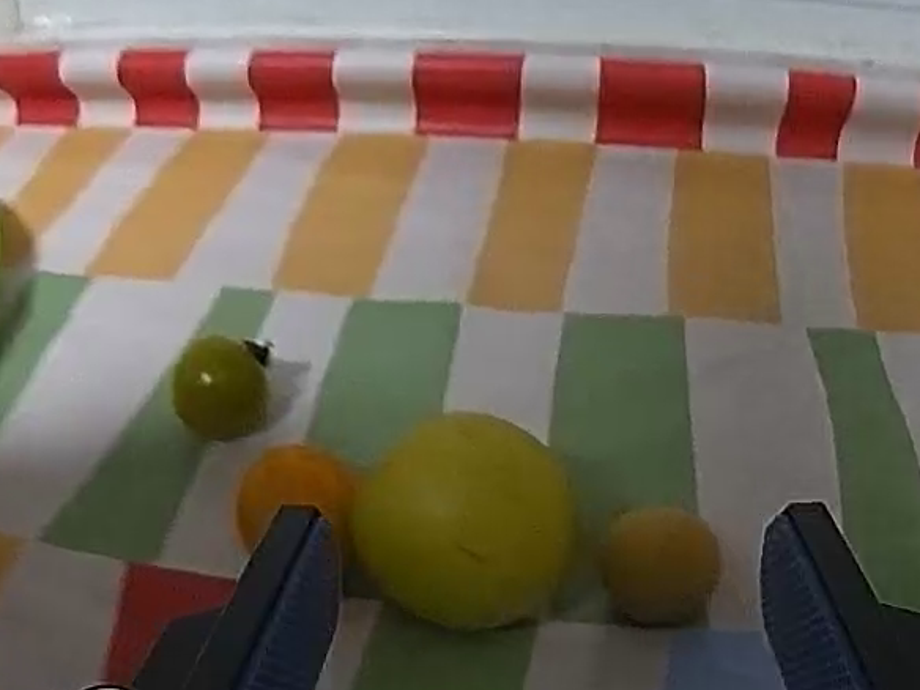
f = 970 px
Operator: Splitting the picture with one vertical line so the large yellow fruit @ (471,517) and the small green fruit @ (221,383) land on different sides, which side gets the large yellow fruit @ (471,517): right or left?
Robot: Right.
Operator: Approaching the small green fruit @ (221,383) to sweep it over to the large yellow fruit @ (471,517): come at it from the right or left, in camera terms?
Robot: Left.
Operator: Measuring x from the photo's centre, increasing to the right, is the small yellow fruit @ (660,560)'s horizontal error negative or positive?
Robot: Positive.
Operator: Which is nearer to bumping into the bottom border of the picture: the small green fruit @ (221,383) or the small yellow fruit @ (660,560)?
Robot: The small yellow fruit.
